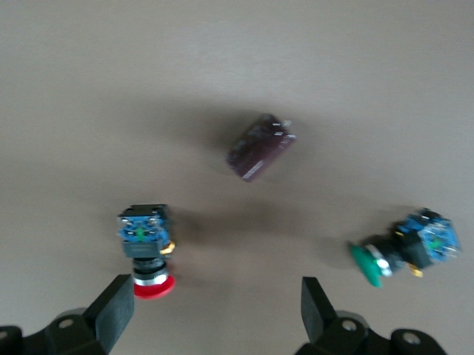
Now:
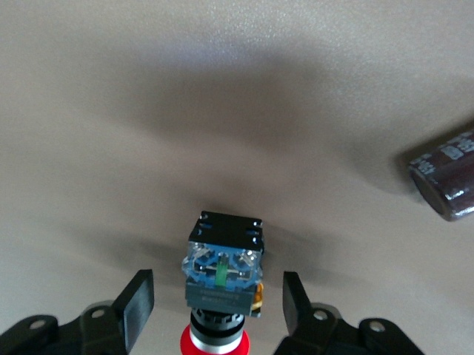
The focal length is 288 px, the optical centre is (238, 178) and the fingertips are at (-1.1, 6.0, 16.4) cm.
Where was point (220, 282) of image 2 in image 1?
[140, 238]
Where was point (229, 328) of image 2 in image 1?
[154, 267]
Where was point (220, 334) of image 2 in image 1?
[149, 272]
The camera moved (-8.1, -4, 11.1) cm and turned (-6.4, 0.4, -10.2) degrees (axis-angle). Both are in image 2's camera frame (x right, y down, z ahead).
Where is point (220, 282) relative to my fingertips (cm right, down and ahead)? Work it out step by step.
Match in image 1: (140, 238)
Lens distortion: small
Corrected for the turn = (140, 238) rotated by (6.4, -0.4, 10.2) degrees = (133, 187)
Shift in y = 187 - 282 = -95 px
Pixels from centre = 187 - 178 = 9 px
Depth = (focal length * move down - pixels from centre * move ahead) / shift = (288 * (-4) - 9 * 11.1) / (-95) = (-1152 - 99.9) / (-95) = -1251.9 / (-95) = 13.2 cm
Right of the camera = (x - centre x) * depth / focal length = (220 - 238) * 13.2 / 288 = -0.8 cm
Down from the camera = (y - centre y) * depth / focal length = (282 - 178) * 13.2 / 288 = 4.8 cm
From the fingertips = (right, down, depth) - fingertips = (-0.8, 4.8, 13.2) - (-1.1, 6.0, 16.4) = (0.3, -1.2, -3.2) cm
Between the fingers? maybe
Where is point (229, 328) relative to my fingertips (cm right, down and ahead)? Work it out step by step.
Match in image 1: (154, 267)
Lens distortion: small
Corrected for the turn = (154, 267) rotated by (6.4, -0.4, 10.2) degrees = (143, 217)
Shift in y = 217 - 328 = -111 px
Pixels from centre = 217 - 178 = 39 px
Depth = (focal length * move down - pixels from centre * move ahead) / shift = (288 * (-4) - 39 * 11.1) / (-111) = (-1152 - 432.9) / (-111) = -1584.9 / (-111) = 14.3 cm
Right of the camera = (x - centre x) * depth / focal length = (229 - 238) * 14.3 / 288 = -0.4 cm
Down from the camera = (y - centre y) * depth / focal length = (328 - 178) * 14.3 / 288 = 7.4 cm
From the fingertips = (right, down, depth) - fingertips = (-0.4, 7.4, 14.3) - (-1.1, 6.0, 16.4) = (0.7, 1.4, -2.1) cm
Between the fingers? maybe
